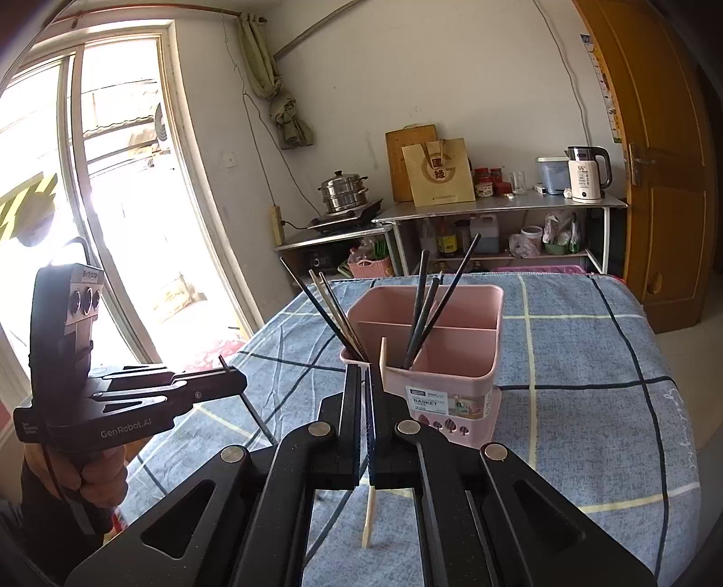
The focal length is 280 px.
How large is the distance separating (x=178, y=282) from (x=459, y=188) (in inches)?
152.87

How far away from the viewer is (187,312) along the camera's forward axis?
10.921 ft

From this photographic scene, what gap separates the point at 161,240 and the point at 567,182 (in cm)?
435.1

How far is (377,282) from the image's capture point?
2.115 feet

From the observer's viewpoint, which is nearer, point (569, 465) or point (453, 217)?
point (569, 465)

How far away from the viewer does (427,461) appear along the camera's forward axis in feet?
0.217

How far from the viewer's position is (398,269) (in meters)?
1.367

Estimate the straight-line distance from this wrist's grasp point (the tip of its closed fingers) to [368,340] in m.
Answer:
0.160

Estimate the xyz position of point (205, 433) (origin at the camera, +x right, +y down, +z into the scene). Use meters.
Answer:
(-0.239, 0.202, 0.351)

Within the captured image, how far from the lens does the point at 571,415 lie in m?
0.219

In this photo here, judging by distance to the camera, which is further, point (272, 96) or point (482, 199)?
point (272, 96)

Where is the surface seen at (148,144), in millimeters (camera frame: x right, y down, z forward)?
(-2378, -1798, 2066)

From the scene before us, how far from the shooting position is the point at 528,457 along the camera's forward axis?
0.204 m

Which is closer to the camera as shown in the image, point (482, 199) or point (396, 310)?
point (396, 310)

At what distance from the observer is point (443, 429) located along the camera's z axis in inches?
9.79

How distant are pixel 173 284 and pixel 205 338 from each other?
1698 millimetres

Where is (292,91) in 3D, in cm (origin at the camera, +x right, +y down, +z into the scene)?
(-46.3, -145.4, 146.4)

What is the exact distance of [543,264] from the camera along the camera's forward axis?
1243 millimetres

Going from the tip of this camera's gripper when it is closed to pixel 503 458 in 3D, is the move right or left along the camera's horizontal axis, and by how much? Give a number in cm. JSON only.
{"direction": "right", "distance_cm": 4.1}

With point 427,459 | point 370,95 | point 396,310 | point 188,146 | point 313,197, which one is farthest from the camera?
point 313,197

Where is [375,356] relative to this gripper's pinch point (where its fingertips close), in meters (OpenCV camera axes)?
(0.016, 0.020, 0.160)

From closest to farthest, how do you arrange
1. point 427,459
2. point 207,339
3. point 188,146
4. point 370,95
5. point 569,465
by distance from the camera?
point 427,459
point 569,465
point 188,146
point 370,95
point 207,339

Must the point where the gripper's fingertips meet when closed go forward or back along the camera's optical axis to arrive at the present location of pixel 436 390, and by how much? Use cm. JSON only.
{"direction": "forward", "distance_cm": 9.1}

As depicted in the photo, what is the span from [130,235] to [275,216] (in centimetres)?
268.4

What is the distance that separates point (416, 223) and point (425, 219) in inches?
2.17

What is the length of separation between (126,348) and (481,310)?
4.501ft

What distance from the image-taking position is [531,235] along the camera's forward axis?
48.89 inches
